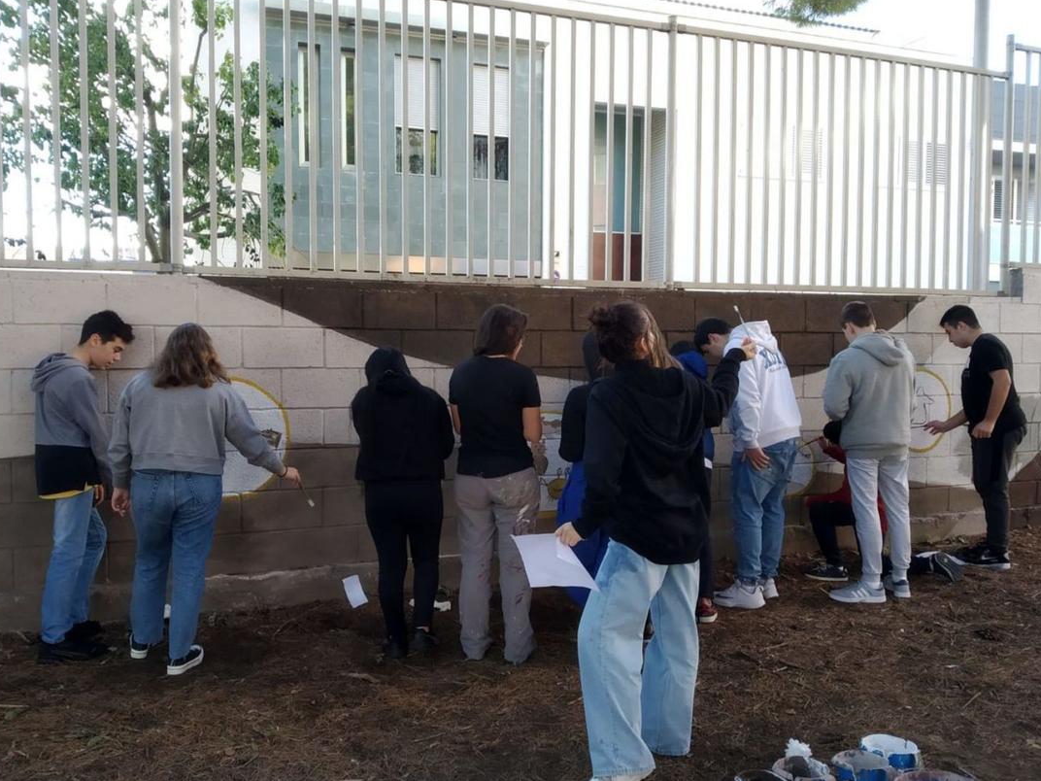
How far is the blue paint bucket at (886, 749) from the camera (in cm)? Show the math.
Edges: (863, 736), (920, 765)
Physical size ~ 23.4 cm
Size in the image = sqrt((920 - 863)**2 + (765 - 736)**2) = 64 px
Focal length ~ 870 px
Distance = focal length * physical size / size in the image = 870 * 23.4 / 64 = 318.1 cm
